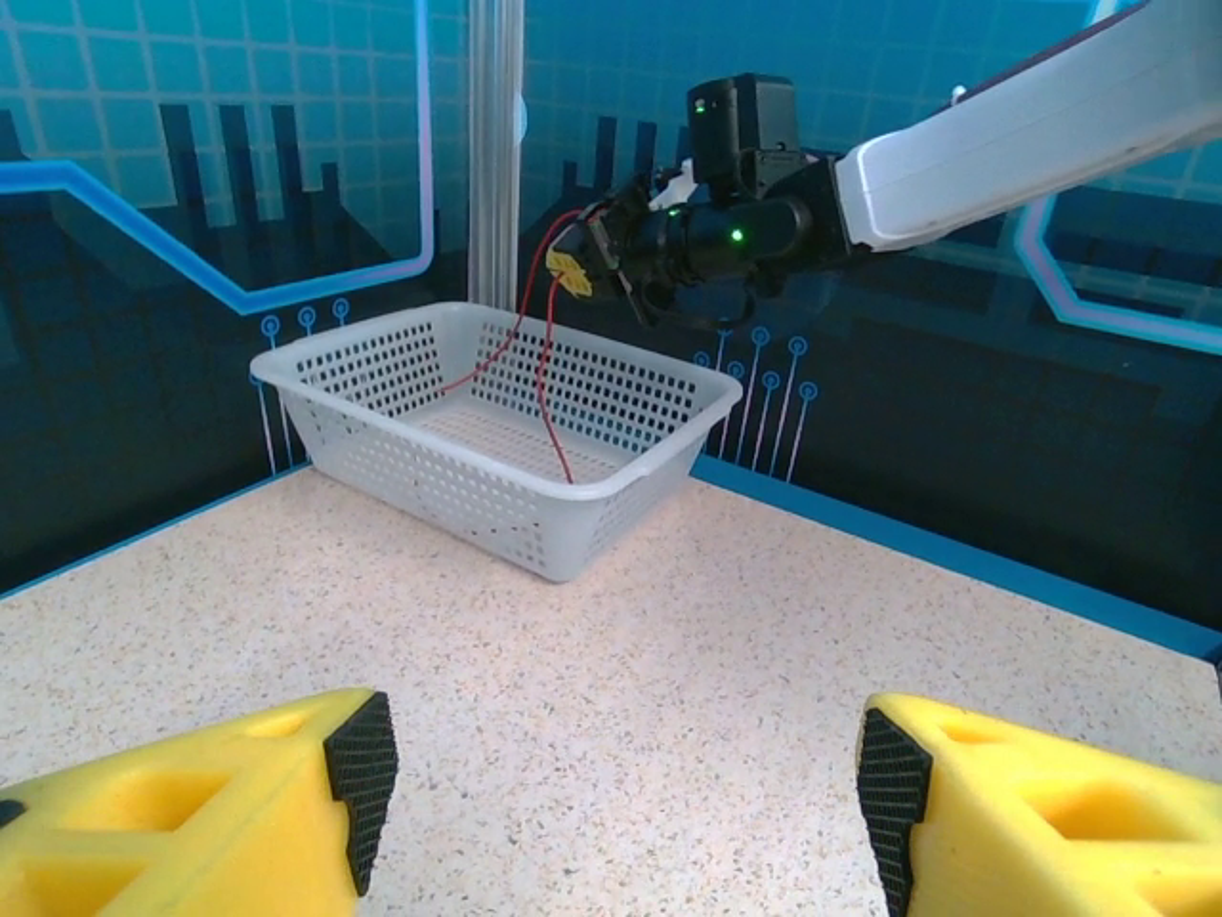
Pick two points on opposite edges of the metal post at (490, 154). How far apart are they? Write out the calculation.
Physical size ~ 5.0 cm
Edge pixels: (470, 154), (520, 154)
Size in the image = 520 - 470 = 50 px
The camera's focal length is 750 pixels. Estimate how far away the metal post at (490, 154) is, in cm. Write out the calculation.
Depth = focal length * physical size / size in the image = 750 * 5.0 / 50 = 75.0 cm
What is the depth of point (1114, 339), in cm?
54.5
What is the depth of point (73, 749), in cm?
38.8
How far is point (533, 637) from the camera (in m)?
0.494
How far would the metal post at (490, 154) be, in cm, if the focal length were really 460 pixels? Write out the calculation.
Depth = focal length * physical size / size in the image = 460 * 5.0 / 50 = 46.0 cm
